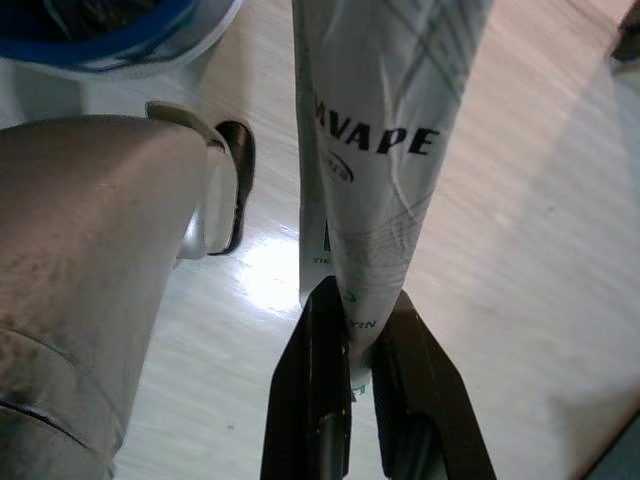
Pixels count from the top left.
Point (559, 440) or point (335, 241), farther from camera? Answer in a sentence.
Ranking point (559, 440) and point (335, 241) by depth, the farther comes out as point (559, 440).
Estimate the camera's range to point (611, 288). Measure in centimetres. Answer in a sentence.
From the viewpoint of this photo, point (611, 288) is 66.6 cm away.
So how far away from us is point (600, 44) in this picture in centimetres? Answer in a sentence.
Looking through the camera, point (600, 44) is about 57.1 cm away.
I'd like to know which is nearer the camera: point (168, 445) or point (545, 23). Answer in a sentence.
Point (168, 445) and point (545, 23) differ in depth, and the closer of them is point (545, 23).
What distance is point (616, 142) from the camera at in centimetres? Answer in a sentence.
From where the picture was taken, point (616, 142) is about 60.5 cm away.
